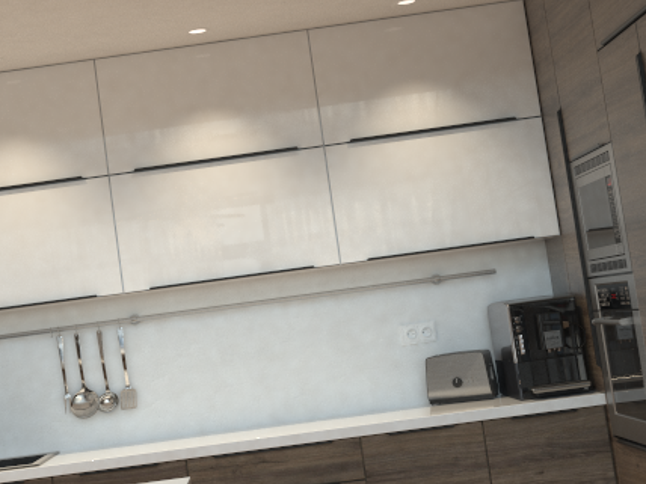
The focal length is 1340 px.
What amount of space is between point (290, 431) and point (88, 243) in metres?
1.08

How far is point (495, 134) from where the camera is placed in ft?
17.5

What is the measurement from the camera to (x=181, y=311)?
5505mm

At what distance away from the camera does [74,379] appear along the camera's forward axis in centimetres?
551

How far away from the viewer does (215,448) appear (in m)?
4.93

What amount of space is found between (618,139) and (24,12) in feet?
6.50

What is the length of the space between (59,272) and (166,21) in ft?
3.62

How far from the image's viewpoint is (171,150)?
17.3ft

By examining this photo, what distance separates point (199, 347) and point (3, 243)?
93cm

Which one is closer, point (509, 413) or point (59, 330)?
point (509, 413)

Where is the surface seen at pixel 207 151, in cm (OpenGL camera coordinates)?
(-46, 36, -528)

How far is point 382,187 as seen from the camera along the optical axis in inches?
209

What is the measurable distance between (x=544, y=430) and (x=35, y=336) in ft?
6.84

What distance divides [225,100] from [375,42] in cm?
64

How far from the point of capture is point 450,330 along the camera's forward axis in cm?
560

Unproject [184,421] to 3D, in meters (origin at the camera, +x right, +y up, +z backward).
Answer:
(-0.57, -0.74, -5.53)

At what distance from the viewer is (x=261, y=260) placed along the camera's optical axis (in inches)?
207

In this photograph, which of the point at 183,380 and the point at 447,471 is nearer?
the point at 447,471

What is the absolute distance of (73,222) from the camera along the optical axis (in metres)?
5.23

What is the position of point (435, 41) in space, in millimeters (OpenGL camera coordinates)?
(441, 796, -5341)
